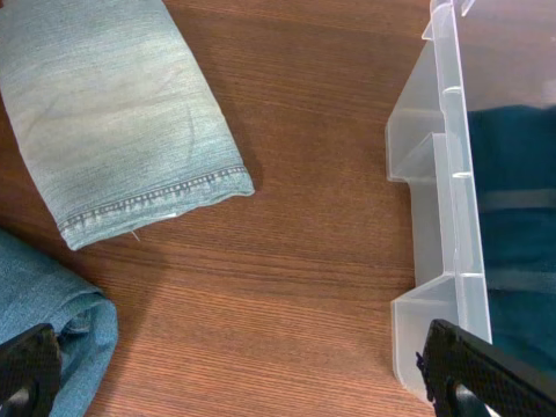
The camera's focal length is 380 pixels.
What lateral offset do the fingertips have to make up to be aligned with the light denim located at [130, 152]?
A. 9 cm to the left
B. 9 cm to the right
A. 9 cm to the left
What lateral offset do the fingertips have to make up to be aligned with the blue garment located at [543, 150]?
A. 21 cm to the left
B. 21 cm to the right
B. 21 cm to the right
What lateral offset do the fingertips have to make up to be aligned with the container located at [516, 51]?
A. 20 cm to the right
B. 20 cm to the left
A. 20 cm to the right
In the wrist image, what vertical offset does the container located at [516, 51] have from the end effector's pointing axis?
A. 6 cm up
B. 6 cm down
A. 6 cm up
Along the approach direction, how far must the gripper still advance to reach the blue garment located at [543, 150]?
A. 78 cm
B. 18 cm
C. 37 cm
B. 18 cm
